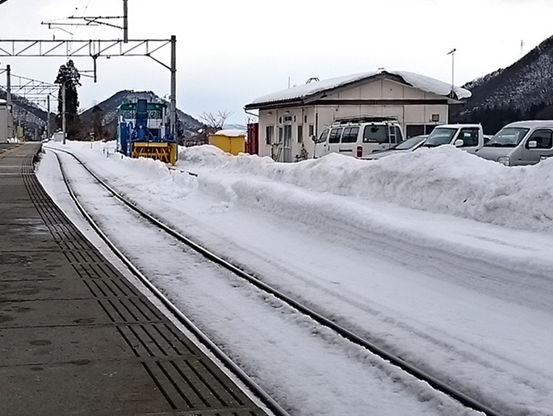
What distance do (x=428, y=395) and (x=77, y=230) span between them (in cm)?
940

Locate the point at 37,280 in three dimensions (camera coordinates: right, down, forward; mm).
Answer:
(-2569, 781, 9110)

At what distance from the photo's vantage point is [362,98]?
129 feet

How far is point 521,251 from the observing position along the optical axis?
901 cm

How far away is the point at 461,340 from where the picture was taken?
6879 mm

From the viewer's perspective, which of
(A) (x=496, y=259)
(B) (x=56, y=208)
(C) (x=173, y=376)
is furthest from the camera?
(B) (x=56, y=208)

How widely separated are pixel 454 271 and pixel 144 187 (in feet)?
52.5

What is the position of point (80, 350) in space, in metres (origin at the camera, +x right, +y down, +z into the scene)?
(-1.45, 1.05, 6.29)

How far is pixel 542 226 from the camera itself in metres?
11.8

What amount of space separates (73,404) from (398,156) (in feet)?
41.4

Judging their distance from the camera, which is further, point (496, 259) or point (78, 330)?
point (496, 259)

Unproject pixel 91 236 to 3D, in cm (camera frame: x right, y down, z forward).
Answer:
(-293, 45, 1343)

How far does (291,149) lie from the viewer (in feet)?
135

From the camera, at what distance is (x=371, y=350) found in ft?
21.1

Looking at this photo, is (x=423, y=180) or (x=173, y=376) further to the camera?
(x=423, y=180)

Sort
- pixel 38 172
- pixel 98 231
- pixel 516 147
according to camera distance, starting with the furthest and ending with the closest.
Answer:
pixel 38 172 → pixel 516 147 → pixel 98 231

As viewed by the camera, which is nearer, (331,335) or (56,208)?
(331,335)

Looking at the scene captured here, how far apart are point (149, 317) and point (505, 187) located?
7.32m

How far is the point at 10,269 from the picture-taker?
385 inches

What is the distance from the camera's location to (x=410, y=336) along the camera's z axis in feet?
22.9

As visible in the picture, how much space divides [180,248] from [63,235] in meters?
2.10

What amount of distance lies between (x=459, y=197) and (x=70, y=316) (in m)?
8.09

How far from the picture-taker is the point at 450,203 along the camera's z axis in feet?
46.0
